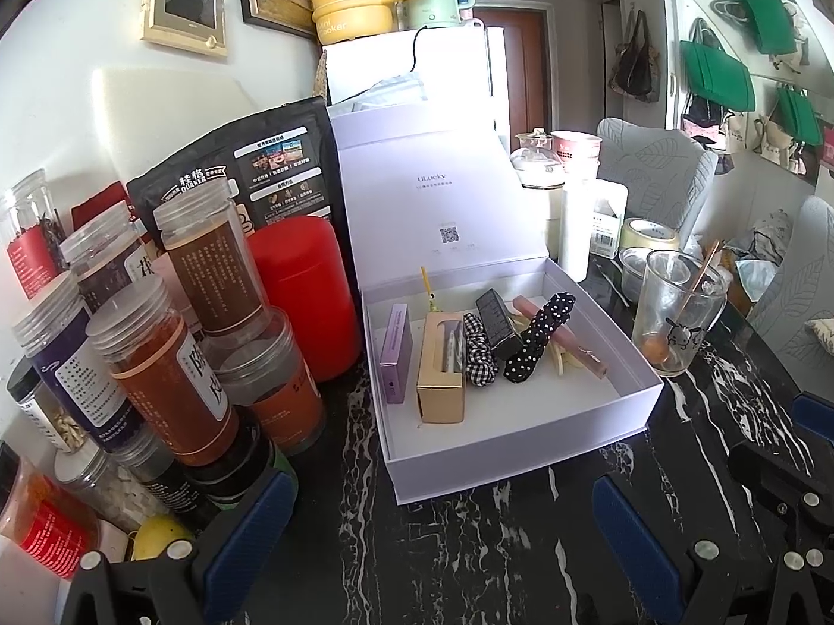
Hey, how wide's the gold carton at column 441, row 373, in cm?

Around 3.9cm across.

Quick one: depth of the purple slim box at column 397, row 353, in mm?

Somewhere near 307mm.

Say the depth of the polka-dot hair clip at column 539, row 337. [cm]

It's about 32.5cm away.

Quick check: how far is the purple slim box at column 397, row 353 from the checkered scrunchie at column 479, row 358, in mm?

roughly 73mm

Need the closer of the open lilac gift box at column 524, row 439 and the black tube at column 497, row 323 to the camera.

That's the open lilac gift box.

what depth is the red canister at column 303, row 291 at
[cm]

It's about 29.0cm away.

